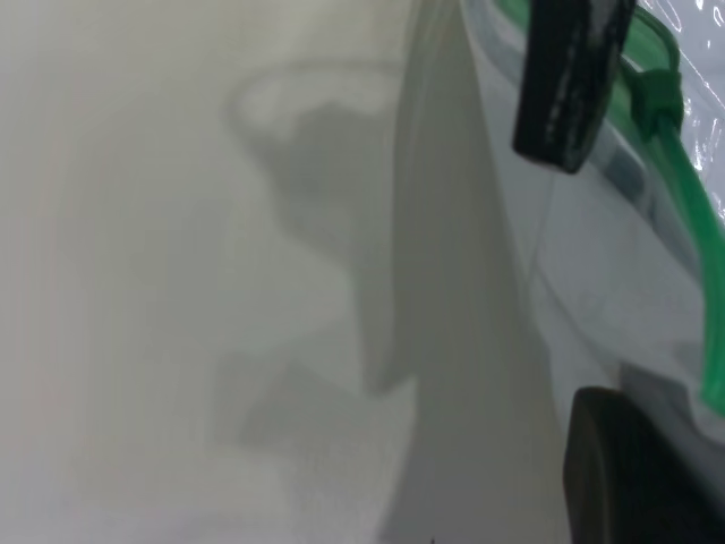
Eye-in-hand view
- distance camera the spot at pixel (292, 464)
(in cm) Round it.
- 22 cm
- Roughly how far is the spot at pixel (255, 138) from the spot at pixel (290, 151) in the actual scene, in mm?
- 14 mm
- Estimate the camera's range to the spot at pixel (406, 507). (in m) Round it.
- 0.22 m
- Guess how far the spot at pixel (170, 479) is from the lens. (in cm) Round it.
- 21 cm
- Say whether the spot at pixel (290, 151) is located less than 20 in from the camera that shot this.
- yes
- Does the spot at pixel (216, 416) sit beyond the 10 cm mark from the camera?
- yes
